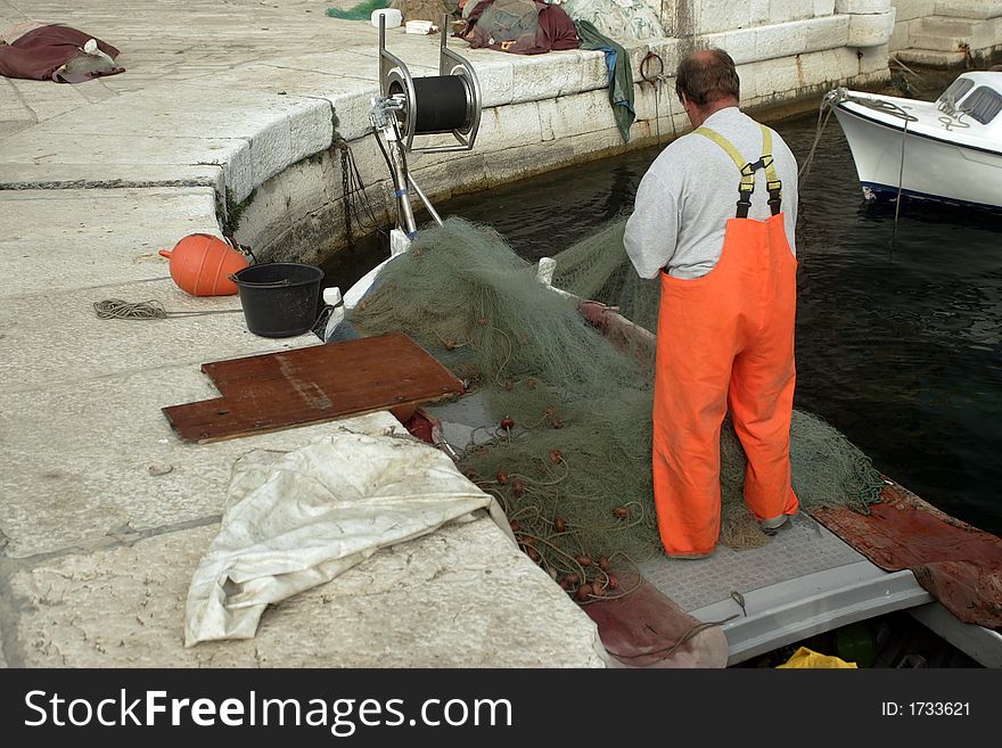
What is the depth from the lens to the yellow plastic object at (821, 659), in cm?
346.3
